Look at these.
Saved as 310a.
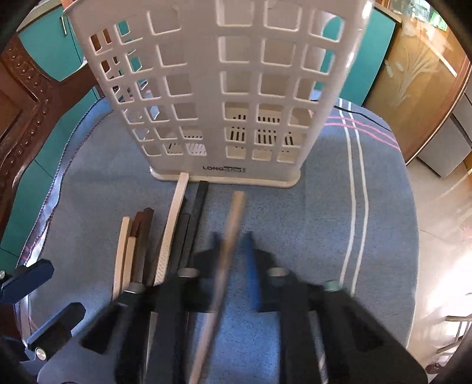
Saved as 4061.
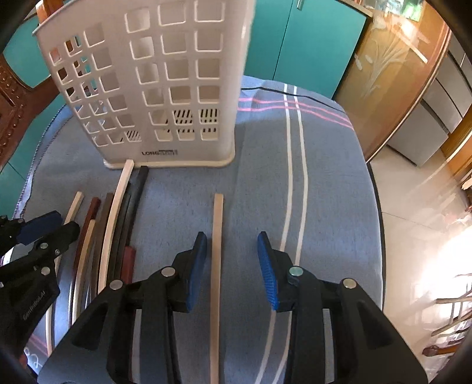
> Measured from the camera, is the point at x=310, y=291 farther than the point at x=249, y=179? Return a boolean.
false
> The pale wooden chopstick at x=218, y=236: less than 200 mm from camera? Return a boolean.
true
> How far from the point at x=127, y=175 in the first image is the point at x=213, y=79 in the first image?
The distance separating the point at x=213, y=79 in the first image and the point at x=127, y=175 in the first image is roughly 130 mm.
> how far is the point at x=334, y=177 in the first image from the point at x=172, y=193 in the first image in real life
Taking depth into account, the point at x=172, y=193 in the first image and the point at x=334, y=177 in the first image are 146 mm apart.
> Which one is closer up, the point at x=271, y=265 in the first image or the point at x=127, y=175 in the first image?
Of the point at x=271, y=265 in the first image and the point at x=127, y=175 in the first image, the lower depth value goes to the point at x=271, y=265 in the first image.
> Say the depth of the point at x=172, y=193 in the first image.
The range from the camera to the point at x=172, y=193 in the first image is 147 mm.
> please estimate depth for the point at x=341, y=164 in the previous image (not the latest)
The camera sees the point at x=341, y=164 in the previous image (not the latest) at a depth of 158 mm.
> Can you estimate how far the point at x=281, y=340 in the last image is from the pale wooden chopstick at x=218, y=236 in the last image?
The direct distance between the pale wooden chopstick at x=218, y=236 in the last image and the point at x=281, y=340 in the last image works out to 88 mm.
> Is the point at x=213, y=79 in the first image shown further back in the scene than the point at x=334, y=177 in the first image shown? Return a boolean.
false
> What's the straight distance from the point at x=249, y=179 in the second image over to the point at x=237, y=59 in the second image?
distance from the point at x=249, y=179 in the second image to the point at x=237, y=59 in the second image is roughly 93 mm
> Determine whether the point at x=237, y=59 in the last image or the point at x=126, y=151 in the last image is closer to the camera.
For the point at x=237, y=59 in the last image versus the point at x=126, y=151 in the last image, closer to the camera is the point at x=237, y=59 in the last image.
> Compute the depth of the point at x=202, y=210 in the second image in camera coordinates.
The point at x=202, y=210 in the second image lies at roughly 133 mm from the camera.
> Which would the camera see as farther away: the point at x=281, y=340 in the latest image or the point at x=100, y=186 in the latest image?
Of the point at x=281, y=340 in the latest image and the point at x=100, y=186 in the latest image, the more distant from the viewpoint is the point at x=100, y=186 in the latest image.
